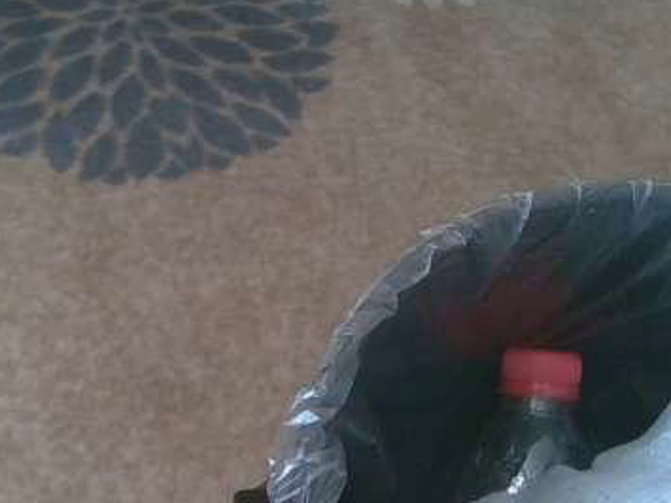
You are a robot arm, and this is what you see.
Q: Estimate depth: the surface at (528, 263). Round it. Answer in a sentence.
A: The depth is 23 centimetres.
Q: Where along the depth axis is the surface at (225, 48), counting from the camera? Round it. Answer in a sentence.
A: That's 67 centimetres.
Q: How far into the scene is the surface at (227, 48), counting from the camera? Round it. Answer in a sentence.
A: It's about 67 centimetres away.
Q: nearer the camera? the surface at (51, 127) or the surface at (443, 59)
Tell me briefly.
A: The surface at (51, 127), I think.
